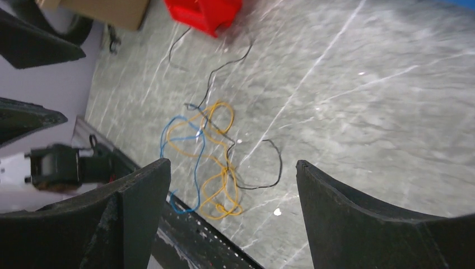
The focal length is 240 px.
**How far laterally do the gripper fingers have to travel to be aligned with the small red bin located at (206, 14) in cm?**
4.2 cm to the left

**Teleop check — nudging the hand 60 cm forward, would it still be short of the small red bin?**
Nope

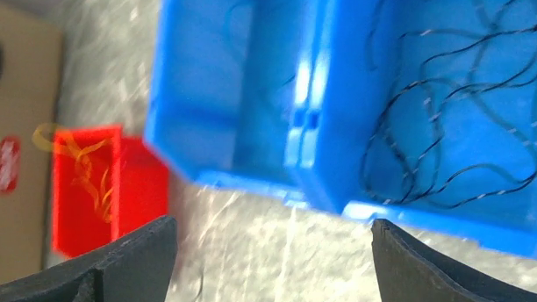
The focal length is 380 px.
**How far laterally do the gripper fingers have to travel to be aligned with the blue bin located at (462, 165) in cm?**
14.4 cm to the right

**Teleop check — nudging the hand 8.8 cm forward, would it still be short of the small red bin located at (134, 173)?**
Yep

